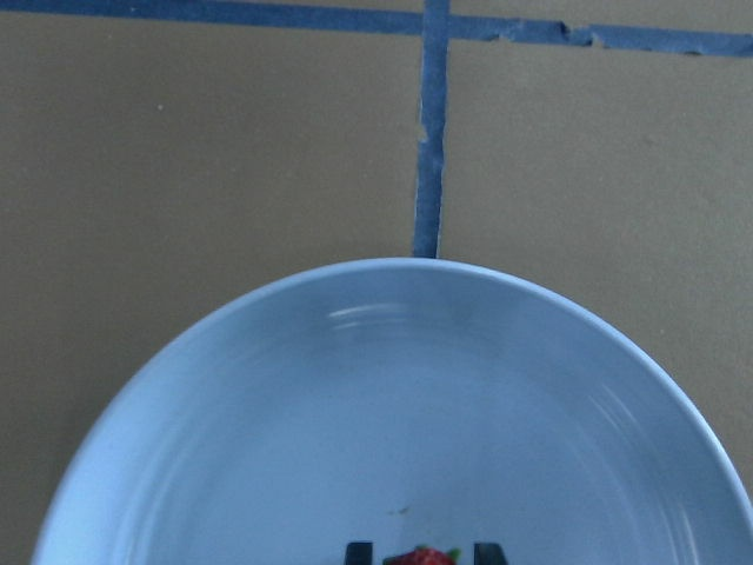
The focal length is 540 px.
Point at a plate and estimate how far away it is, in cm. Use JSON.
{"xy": [400, 387], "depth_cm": 17.5}
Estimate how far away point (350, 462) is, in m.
0.172
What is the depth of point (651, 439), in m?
0.164
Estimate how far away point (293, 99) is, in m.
0.196
